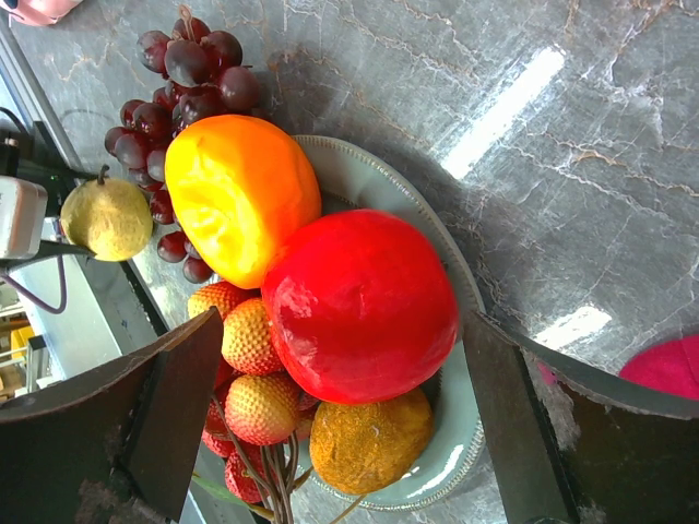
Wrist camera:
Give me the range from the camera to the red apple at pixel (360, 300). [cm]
14.8 cm.
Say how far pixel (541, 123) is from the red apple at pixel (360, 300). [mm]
97 mm.
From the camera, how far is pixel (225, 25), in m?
0.272 m.
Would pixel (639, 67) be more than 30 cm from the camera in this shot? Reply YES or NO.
NO.
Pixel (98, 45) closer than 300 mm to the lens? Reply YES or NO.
NO.
